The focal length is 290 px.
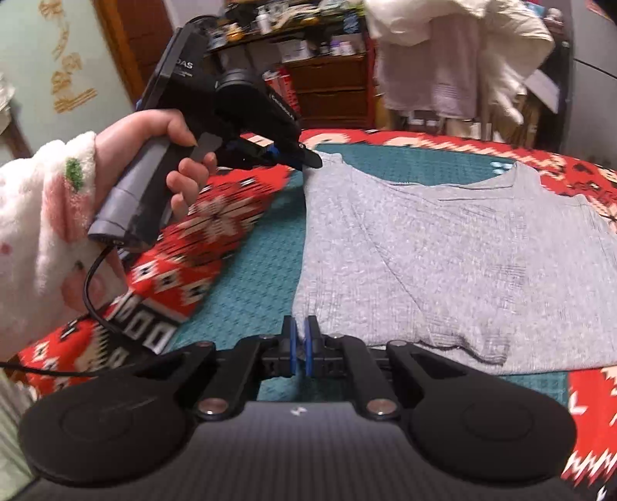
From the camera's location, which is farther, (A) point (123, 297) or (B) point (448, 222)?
(A) point (123, 297)

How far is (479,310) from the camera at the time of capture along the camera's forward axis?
14.9 cm

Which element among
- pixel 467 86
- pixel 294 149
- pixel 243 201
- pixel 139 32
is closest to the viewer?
pixel 294 149

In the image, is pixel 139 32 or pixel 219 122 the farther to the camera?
pixel 139 32

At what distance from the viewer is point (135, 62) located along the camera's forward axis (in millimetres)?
1162

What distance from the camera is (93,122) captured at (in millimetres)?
1132

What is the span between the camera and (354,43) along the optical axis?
1270 millimetres

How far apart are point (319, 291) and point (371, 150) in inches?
10.44

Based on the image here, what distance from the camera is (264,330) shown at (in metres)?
0.210

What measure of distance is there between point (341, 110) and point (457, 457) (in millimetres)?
1803

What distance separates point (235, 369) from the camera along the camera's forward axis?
74mm

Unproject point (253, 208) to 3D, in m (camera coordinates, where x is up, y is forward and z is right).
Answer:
(0.053, 0.334, -0.053)

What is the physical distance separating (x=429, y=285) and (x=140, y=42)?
2644 millimetres

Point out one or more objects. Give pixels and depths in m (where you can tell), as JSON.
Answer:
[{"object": "green cutting mat", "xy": [262, 270], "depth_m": 0.256}, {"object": "grey shirt", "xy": [443, 251], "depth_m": 0.203}, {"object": "black cable", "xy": [89, 306]}]

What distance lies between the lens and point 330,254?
22.8cm

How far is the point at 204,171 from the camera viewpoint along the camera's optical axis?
0.214 metres

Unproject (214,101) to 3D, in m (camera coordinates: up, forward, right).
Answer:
(0.118, 0.193, -0.065)

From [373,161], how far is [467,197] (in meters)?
0.145
